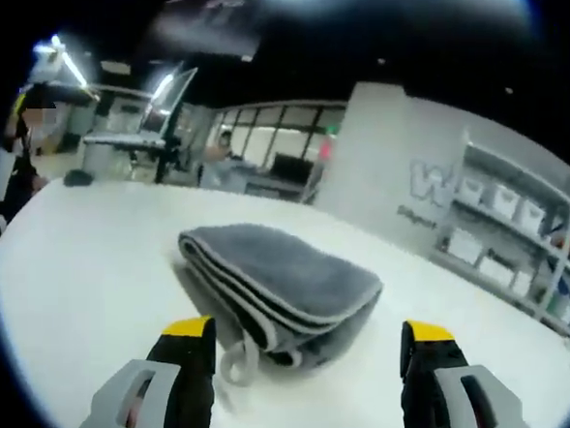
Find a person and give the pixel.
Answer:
(18, 152)

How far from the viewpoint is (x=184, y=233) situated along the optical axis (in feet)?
0.669

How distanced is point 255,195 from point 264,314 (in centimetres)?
230.6

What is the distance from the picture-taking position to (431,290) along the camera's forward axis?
15.26 inches

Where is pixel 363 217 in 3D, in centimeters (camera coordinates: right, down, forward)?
(103.1, 3.7, 257.1)

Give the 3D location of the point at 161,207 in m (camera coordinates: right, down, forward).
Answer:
(-0.269, -0.018, 0.387)

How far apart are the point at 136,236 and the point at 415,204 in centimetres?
259.8

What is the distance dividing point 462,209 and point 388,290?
2.307 metres

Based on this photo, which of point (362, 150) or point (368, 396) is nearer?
point (368, 396)

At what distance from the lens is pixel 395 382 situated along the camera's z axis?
12.1 centimetres

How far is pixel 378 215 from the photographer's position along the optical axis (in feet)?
8.003

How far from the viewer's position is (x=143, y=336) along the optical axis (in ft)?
0.358

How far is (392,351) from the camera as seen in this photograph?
0.166 m

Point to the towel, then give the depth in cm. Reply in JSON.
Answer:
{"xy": [282, 283], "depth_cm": 15.4}

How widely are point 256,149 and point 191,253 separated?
4907 mm

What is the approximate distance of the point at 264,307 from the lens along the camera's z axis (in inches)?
4.96

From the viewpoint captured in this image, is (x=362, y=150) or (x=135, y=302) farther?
(x=362, y=150)

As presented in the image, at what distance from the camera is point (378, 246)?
2.311 feet

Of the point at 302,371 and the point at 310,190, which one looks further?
the point at 310,190
